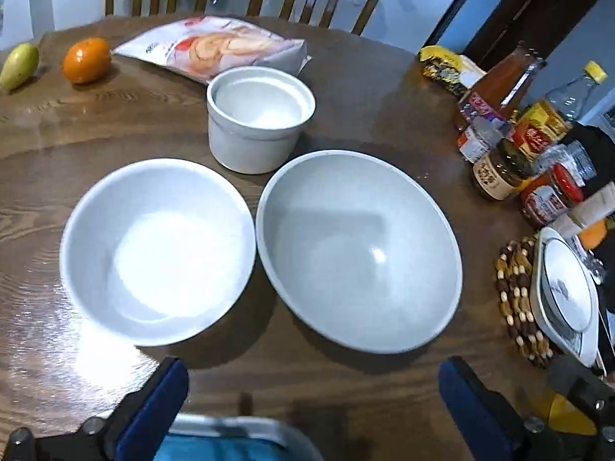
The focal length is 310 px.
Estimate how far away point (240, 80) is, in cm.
21.6
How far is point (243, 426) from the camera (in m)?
0.147
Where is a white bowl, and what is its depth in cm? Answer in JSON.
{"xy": [357, 249], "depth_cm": 24.3}
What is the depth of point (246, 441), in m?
0.144
